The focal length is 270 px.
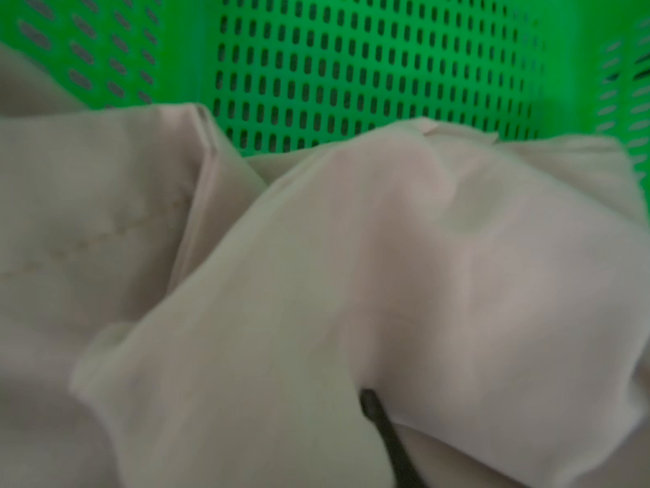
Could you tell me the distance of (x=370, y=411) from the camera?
0.08 meters

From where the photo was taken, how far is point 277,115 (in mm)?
170

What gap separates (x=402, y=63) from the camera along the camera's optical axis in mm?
180

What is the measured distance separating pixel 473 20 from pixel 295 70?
0.13 m

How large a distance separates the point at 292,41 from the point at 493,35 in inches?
5.42

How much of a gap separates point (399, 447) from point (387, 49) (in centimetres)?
19.8

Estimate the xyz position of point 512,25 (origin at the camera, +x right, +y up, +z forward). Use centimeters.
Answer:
(13.0, 14.2, 18.8)

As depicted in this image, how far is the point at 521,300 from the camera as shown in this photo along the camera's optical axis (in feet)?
0.26

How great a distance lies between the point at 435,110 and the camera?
0.597 ft

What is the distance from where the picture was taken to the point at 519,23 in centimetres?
18.8

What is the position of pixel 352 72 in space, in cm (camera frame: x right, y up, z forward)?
(1.7, 10.1, 17.4)

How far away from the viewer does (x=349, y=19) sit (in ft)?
0.56

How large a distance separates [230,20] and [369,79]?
89mm

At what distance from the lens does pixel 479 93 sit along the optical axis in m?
0.19

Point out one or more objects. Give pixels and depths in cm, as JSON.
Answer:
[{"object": "green basket", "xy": [380, 63], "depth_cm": 17.6}]
